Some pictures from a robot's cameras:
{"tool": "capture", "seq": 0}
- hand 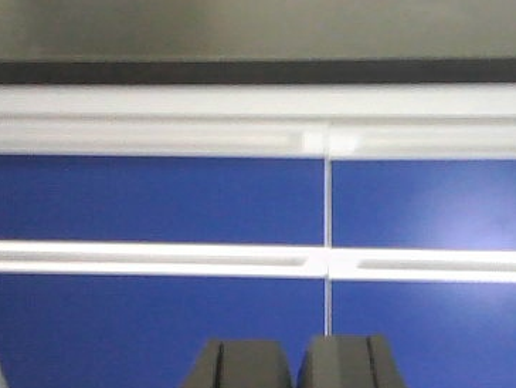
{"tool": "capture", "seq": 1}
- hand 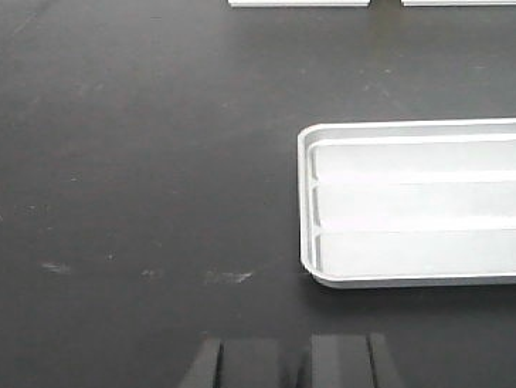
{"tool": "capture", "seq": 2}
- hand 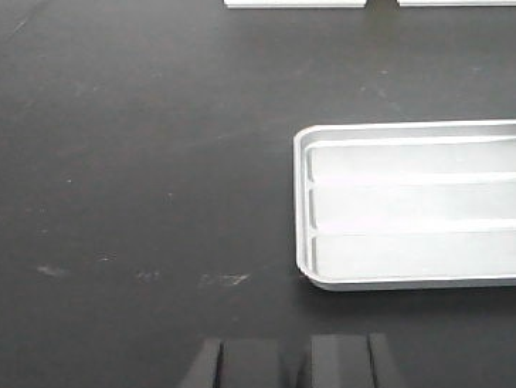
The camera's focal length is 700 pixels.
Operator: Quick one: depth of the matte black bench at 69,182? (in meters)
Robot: 0.425
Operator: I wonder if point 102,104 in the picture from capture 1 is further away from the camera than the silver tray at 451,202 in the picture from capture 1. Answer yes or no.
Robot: Yes.
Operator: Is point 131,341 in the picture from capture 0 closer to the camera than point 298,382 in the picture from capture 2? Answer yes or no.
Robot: No.
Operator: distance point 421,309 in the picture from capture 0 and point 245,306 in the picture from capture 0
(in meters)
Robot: 0.182
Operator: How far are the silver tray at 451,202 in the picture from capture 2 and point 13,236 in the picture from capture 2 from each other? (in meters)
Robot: 0.240
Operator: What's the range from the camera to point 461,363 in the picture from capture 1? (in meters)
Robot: 0.290
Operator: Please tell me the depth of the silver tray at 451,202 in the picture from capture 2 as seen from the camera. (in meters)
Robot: 0.382
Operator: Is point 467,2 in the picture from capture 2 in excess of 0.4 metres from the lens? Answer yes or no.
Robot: Yes.
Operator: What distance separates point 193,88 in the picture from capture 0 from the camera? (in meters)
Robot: 0.577
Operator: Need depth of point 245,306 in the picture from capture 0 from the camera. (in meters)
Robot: 0.724
